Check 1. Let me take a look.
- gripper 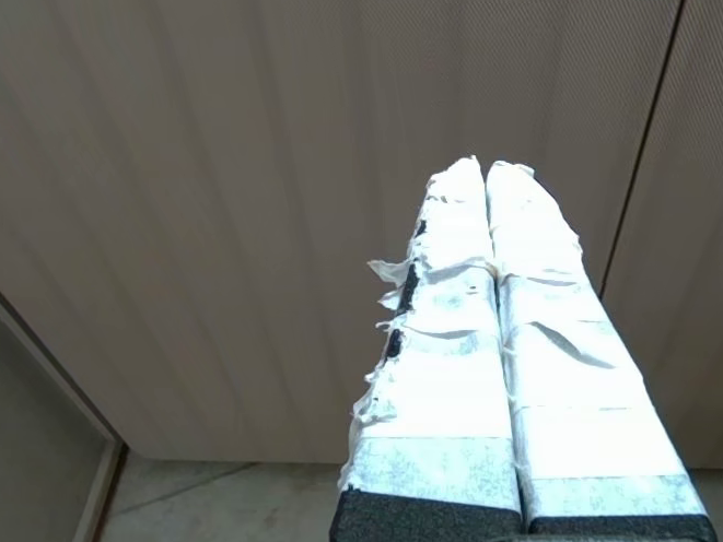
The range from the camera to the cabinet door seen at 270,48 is 334 mm.
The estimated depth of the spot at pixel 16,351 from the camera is 641 mm.
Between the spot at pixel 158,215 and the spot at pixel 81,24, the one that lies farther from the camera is the spot at pixel 158,215.
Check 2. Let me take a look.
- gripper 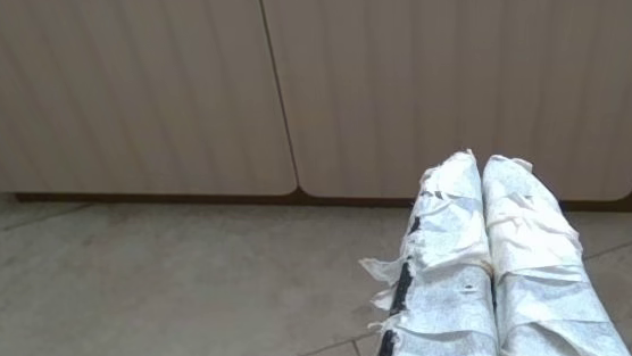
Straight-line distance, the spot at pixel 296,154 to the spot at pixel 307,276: 156 mm.
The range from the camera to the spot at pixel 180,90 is 868 mm.
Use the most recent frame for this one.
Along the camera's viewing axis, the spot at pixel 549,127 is 834 mm out.
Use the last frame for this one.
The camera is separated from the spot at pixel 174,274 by 972 mm.
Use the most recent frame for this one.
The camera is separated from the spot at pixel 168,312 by 932 mm.
